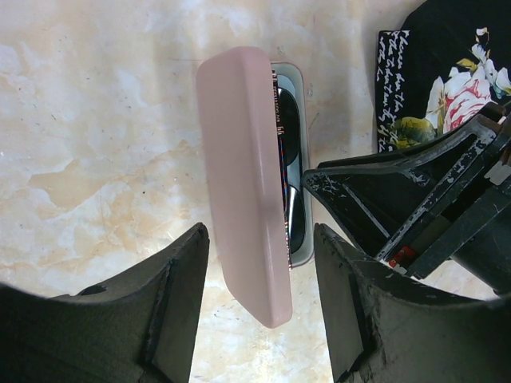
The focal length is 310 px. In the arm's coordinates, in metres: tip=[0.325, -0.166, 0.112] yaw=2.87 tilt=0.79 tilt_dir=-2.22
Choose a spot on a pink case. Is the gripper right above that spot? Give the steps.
Pink case: pixel (235, 85)
Going straight down, the gripper lands at: (244, 219)
Offset right in the image ≈ -0.005 m
Offset up in the image ≈ 0.071 m
Image right, in the arm's axes = (cos(yaw), sin(yaw)) = (cos(2.87), sin(2.87)) = (-0.963, 0.268)
Image up, in the arm's axes = (-sin(yaw), cos(yaw)) = (-0.268, -0.963)
Move = offset right × image right + offset up × image up = -0.005 × (-0.963, 0.268) + 0.071 × (-0.268, -0.963) = (-0.014, -0.070) m
Goal = tip + move = (0.325, -0.166) + (-0.014, -0.070) = (0.311, -0.236) m
Length of the move = √((-0.014)² + (-0.070)²) = 0.071 m
Lined up (within 0.02 m)? 0.071 ≥ 0.02, so no
